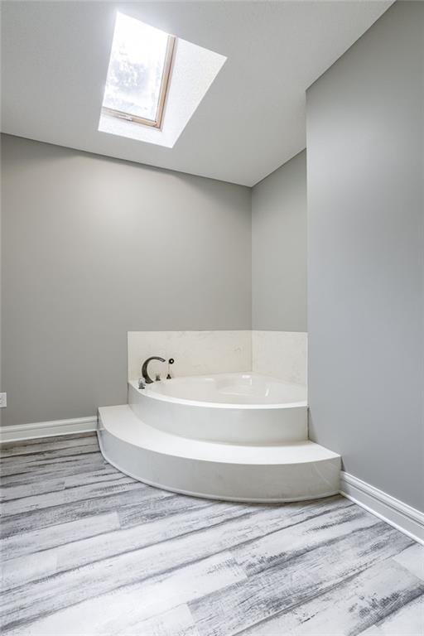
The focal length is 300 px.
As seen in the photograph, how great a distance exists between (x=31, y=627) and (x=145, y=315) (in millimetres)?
2265

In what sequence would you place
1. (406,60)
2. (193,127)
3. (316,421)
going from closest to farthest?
(406,60)
(316,421)
(193,127)

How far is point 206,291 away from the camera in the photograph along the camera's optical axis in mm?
3277

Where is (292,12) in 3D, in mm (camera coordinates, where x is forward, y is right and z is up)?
(1556, 414, 1566)

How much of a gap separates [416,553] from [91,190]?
10.9ft

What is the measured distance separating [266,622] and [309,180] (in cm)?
224

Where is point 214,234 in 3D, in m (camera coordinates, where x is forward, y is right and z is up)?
(3.33, 0.02, 0.91)

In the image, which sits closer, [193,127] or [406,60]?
[406,60]

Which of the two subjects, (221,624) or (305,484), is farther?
(305,484)

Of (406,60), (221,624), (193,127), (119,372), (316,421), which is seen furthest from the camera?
(119,372)

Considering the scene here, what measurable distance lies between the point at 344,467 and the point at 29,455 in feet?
7.16

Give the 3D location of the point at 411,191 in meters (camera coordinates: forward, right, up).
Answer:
(1.41, 0.92, 0.59)

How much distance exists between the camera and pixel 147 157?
2885mm

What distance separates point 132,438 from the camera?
6.68 ft

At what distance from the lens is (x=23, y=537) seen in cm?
140

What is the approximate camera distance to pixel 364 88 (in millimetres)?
1646

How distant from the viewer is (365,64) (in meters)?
1.64

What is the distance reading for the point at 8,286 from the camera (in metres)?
2.51

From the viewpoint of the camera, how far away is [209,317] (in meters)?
3.29

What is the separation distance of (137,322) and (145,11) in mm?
2180

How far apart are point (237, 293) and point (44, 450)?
2319 millimetres

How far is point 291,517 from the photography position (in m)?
1.54

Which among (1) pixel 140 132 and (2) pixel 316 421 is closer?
(2) pixel 316 421
